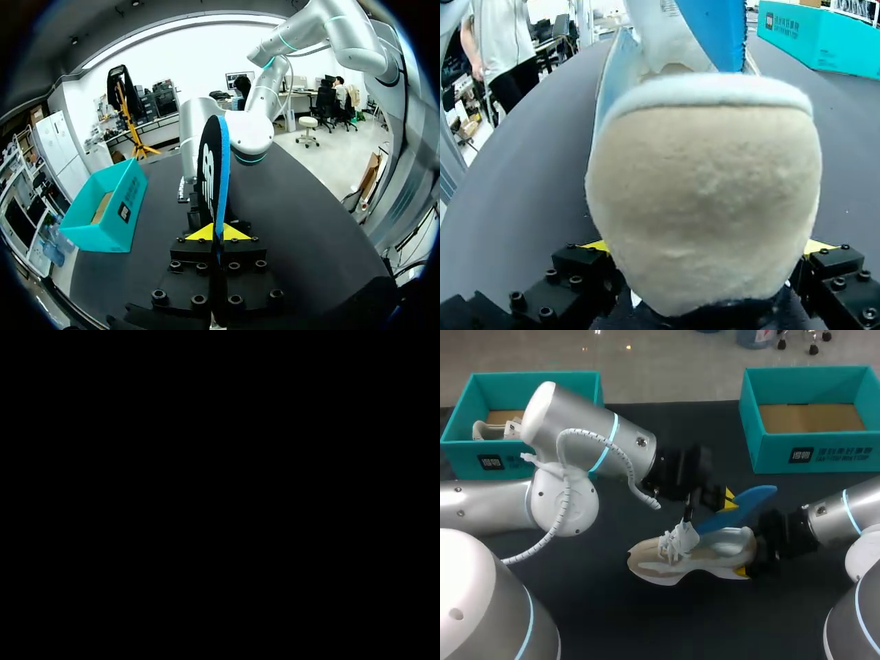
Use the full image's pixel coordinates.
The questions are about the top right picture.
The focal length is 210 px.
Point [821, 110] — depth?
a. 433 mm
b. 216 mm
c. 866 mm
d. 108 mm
b
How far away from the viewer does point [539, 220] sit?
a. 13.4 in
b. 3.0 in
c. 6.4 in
c
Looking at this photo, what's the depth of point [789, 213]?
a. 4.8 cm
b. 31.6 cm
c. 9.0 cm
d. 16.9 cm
a
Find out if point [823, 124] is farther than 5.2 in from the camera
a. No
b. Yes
b
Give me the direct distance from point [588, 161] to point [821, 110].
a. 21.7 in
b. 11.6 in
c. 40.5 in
b
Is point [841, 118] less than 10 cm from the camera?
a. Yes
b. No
b
